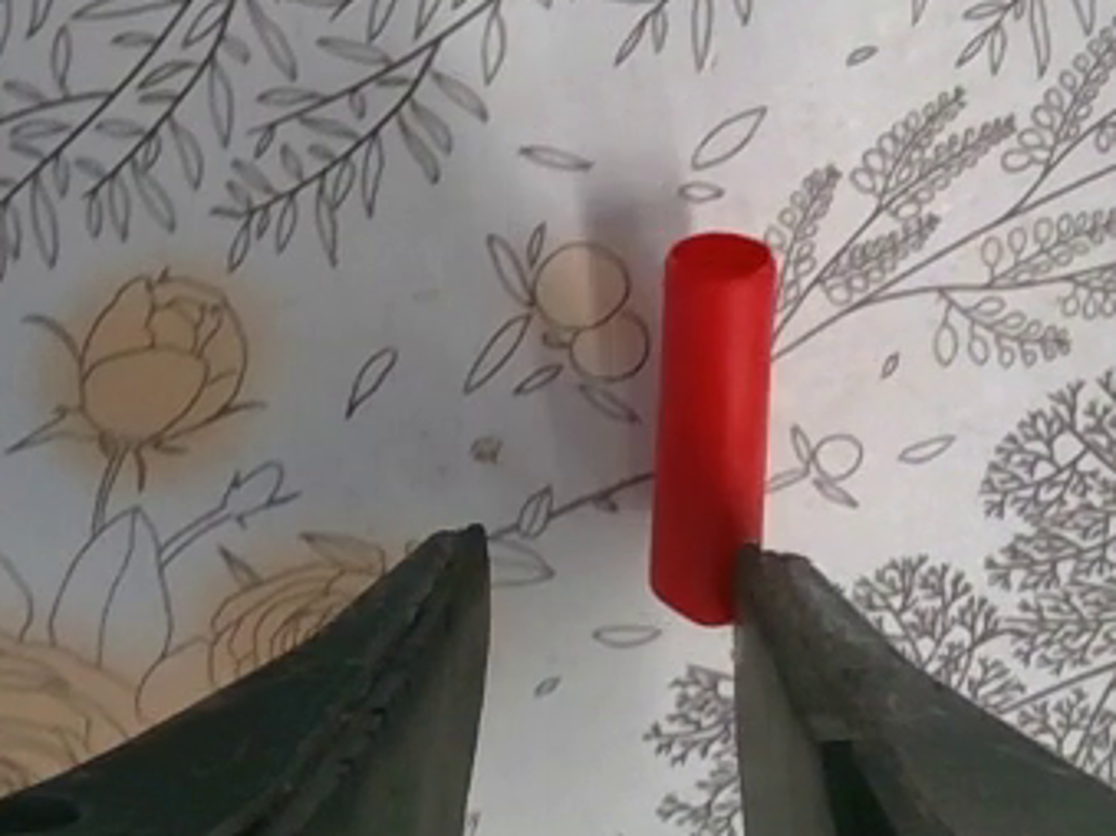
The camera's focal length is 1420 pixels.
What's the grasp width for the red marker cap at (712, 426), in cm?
1.2 cm

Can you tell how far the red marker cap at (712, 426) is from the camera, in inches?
5.7 in

